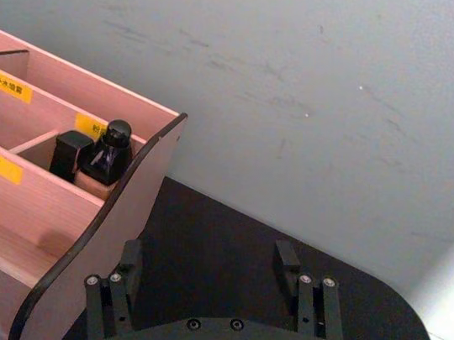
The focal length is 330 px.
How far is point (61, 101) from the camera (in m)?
0.261
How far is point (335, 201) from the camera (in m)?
0.414
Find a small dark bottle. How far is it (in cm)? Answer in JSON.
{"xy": [109, 158], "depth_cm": 21.8}
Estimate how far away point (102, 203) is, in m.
0.204
